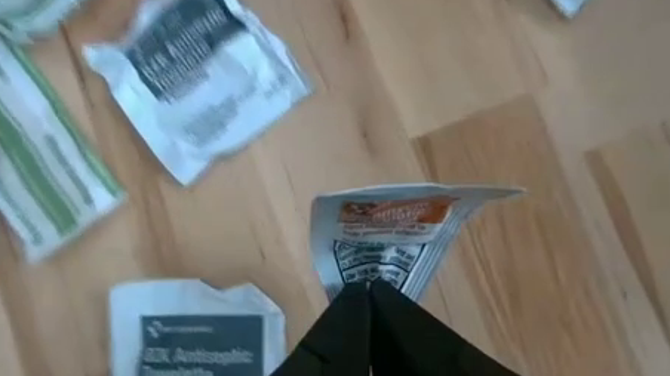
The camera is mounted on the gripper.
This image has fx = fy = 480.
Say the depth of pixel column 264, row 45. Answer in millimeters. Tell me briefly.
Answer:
Pixel column 264, row 45 is at a depth of 144 millimeters.
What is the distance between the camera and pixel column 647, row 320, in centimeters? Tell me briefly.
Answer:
Pixel column 647, row 320 lies at roughly 12.9 centimeters from the camera.
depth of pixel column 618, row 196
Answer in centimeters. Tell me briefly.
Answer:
The camera sees pixel column 618, row 196 at a depth of 13.5 centimeters.
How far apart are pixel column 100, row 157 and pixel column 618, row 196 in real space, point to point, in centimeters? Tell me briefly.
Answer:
The estimated distance from pixel column 618, row 196 to pixel column 100, row 157 is 15.0 centimeters.
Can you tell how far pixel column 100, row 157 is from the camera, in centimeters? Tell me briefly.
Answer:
The depth of pixel column 100, row 157 is 14.3 centimeters.
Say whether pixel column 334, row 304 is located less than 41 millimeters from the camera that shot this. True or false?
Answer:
false
